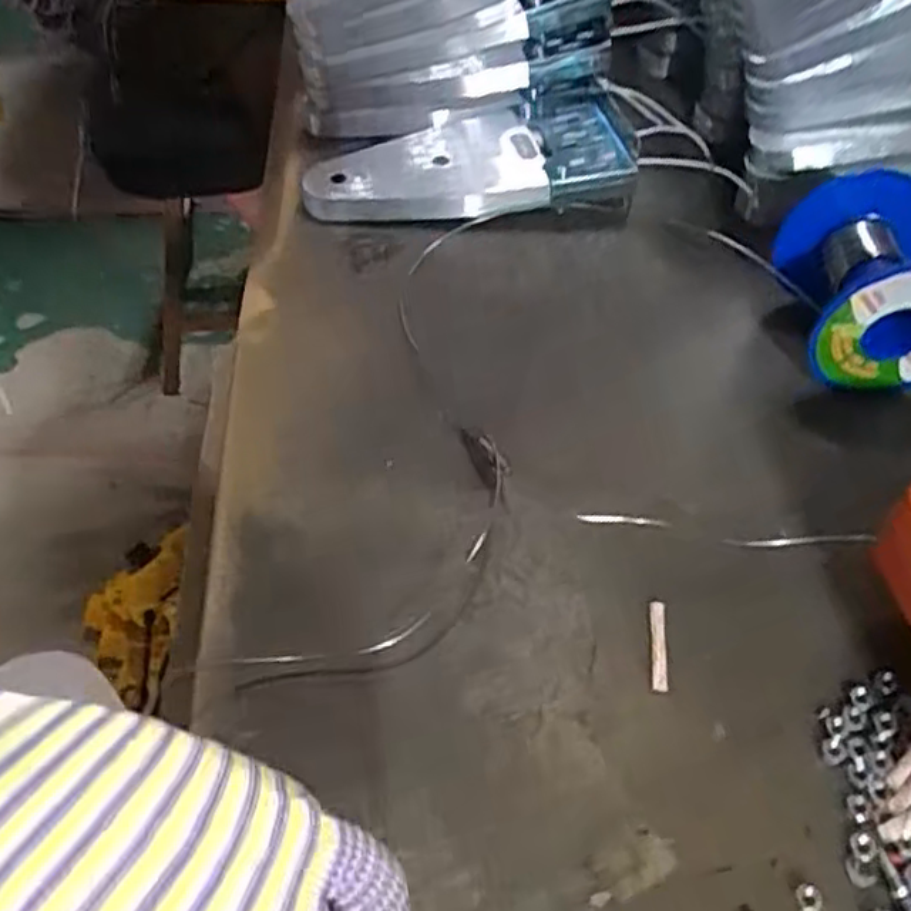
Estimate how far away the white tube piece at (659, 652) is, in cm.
28.0
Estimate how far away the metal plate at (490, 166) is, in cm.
44.9
